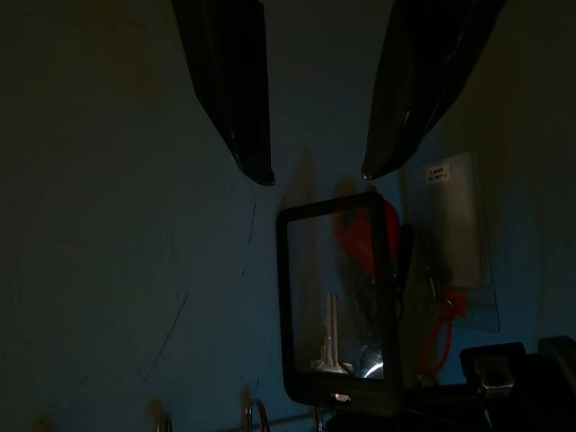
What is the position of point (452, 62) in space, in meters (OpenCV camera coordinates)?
(0.032, -0.031, 0.068)

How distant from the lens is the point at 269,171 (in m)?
0.10

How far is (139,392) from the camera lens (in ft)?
0.53

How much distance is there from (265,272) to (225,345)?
44 mm

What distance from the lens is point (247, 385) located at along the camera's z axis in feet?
0.61

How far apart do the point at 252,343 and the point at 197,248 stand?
0.192ft

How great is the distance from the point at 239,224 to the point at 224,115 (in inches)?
4.93

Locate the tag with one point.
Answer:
(337, 297)

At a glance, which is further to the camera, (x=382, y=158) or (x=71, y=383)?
(x=71, y=383)

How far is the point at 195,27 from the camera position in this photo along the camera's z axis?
6.6cm

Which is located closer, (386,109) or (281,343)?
(386,109)

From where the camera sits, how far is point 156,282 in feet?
0.57

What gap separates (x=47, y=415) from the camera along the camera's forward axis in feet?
0.47

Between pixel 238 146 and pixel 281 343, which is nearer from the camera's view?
pixel 238 146

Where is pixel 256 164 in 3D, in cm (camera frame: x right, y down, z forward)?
(-0.8, -1.5, 9.5)

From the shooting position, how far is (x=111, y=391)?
0.16m

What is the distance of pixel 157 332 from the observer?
171 millimetres

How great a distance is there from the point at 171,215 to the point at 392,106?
0.13 meters
